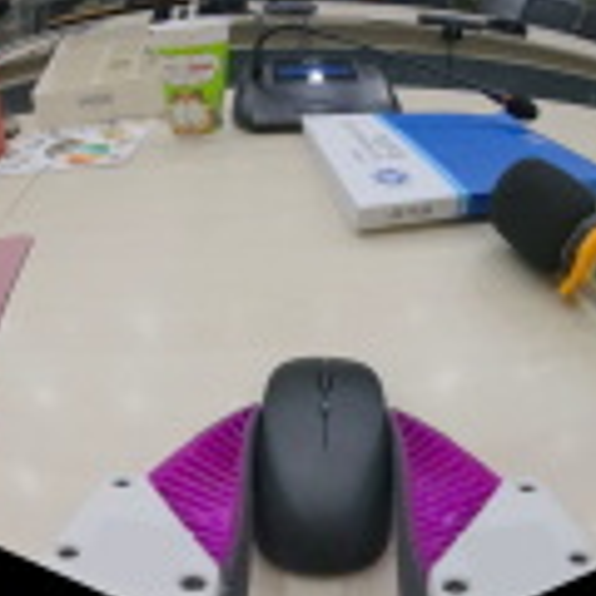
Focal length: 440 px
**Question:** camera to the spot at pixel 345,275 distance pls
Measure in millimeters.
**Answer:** About 291mm.

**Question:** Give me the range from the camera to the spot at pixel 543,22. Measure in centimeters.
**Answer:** About 245.0cm.

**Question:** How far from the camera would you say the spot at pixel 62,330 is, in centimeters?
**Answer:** About 24.9cm.

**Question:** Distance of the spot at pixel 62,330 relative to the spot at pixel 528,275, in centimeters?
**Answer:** About 32.5cm.

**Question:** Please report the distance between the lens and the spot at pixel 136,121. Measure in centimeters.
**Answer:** About 51.4cm.

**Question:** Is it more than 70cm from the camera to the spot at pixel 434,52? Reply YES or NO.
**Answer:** YES.

